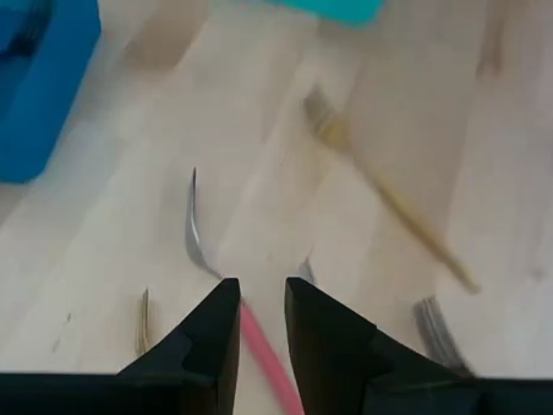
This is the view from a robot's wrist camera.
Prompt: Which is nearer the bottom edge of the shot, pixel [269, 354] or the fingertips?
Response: Pixel [269, 354].

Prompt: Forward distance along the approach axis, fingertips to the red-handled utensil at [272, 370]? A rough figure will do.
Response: 9 centimeters.

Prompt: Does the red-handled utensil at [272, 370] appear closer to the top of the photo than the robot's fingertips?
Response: No.

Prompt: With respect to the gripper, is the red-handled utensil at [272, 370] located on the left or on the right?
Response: Right.

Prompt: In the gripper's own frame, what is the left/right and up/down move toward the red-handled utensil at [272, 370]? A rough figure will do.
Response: 2 centimeters right and 10 centimeters down.

